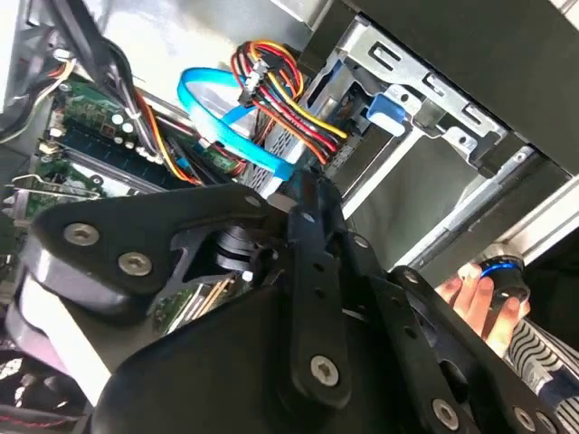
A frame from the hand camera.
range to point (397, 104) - 15.2 cm
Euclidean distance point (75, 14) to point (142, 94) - 14.8 cm
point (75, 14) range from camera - 15.5 cm
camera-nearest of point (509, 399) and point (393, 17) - Point (509, 399)
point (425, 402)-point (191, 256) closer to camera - Point (425, 402)
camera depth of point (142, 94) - 30.0 cm
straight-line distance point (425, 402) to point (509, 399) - 3.0 cm
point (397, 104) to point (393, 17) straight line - 4.3 cm
